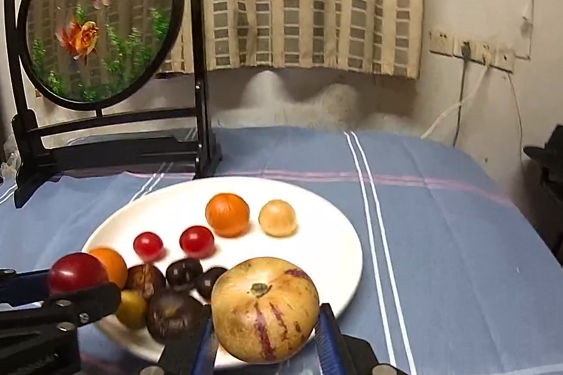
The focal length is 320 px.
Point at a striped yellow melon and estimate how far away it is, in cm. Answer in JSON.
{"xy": [266, 309], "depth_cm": 9.8}
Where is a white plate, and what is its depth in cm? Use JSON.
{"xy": [341, 236], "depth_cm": 28.8}
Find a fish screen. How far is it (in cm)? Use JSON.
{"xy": [102, 17], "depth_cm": 33.2}
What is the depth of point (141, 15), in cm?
33.6
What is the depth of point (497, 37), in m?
0.726
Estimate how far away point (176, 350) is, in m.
0.089
